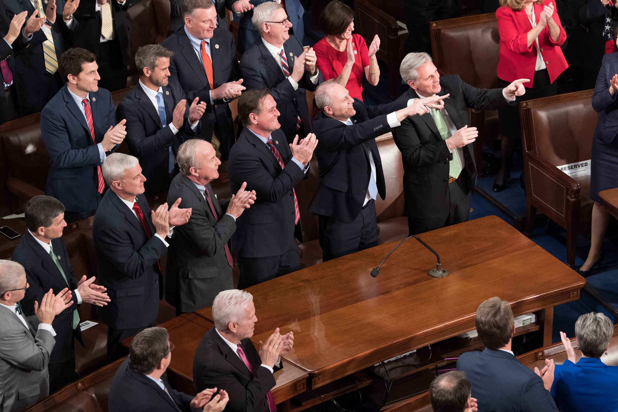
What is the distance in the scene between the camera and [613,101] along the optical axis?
9.78m

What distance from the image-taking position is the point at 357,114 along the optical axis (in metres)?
9.51

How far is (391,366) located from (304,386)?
1.26 meters

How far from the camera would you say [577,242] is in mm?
11396

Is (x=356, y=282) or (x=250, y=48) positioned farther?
(x=250, y=48)

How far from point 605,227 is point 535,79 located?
1.64 metres

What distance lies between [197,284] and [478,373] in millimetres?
2208

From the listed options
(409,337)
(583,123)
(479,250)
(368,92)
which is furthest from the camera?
(368,92)

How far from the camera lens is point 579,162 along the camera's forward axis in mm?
11280

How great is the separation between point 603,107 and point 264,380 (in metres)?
3.97

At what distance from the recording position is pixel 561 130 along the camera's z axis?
1124 cm

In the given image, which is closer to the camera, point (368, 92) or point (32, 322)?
point (32, 322)

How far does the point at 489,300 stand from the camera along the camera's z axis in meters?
6.36

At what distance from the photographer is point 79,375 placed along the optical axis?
8.48 m

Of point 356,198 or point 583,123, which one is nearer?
point 356,198

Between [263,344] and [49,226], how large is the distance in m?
1.18

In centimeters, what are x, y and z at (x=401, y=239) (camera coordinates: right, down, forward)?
(54, 19, 998)

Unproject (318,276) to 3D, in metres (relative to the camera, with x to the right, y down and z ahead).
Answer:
(0.05, 0.35, 8.52)

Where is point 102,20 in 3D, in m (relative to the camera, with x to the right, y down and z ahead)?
(-1.35, -1.21, 11.24)

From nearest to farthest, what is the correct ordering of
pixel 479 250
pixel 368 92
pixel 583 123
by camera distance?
pixel 479 250 < pixel 583 123 < pixel 368 92

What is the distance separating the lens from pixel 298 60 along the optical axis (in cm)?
976

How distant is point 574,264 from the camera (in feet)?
35.2

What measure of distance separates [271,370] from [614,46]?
18.7 feet
